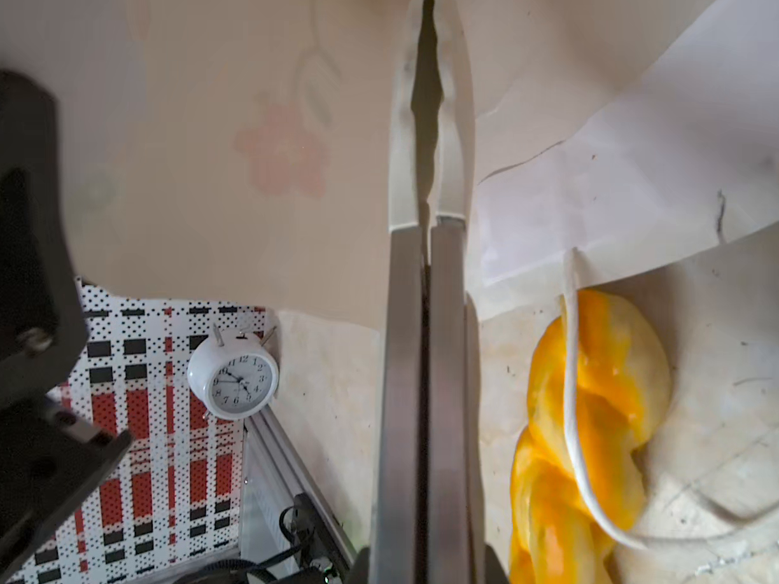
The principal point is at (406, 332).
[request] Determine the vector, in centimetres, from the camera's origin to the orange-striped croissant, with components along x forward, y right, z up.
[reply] (15.8, 5.2, -7.4)
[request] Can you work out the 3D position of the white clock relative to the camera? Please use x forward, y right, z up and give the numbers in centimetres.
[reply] (45.5, -20.1, -3.8)
